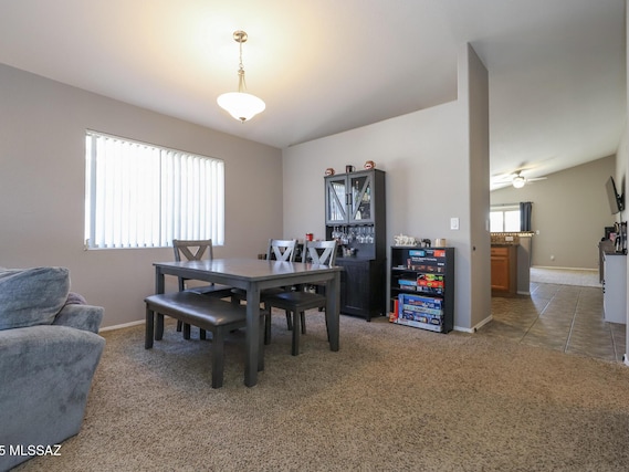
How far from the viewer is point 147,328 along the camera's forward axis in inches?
110

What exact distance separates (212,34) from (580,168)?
11.0 meters

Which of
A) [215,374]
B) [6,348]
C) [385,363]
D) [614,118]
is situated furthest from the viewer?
[614,118]

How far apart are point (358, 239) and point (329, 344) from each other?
181 cm

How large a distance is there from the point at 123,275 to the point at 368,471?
11.1 ft

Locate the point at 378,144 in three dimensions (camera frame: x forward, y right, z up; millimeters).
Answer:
(4178, 859, 1224)

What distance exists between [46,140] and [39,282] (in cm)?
246

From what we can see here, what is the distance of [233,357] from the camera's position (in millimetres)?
2602

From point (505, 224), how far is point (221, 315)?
11.2 metres

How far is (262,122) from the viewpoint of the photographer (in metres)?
4.45

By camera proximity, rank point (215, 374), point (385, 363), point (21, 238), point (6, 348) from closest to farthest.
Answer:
point (6, 348) < point (215, 374) < point (385, 363) < point (21, 238)

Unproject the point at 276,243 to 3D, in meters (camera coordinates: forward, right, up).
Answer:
(3.64, -0.43, -0.09)

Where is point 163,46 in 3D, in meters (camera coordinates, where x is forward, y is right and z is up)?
(2.81, -1.35, 1.68)

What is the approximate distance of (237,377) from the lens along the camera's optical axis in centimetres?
223

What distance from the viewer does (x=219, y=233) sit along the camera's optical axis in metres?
4.65

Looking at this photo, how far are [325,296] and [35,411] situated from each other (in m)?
1.94

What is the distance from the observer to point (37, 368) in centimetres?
139

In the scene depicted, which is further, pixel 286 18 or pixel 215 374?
pixel 286 18

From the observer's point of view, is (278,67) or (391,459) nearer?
(391,459)

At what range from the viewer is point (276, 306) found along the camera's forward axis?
2.71 m

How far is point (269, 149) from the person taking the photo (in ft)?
17.4

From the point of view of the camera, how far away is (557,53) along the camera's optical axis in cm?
335

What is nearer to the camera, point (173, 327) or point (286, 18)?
point (286, 18)
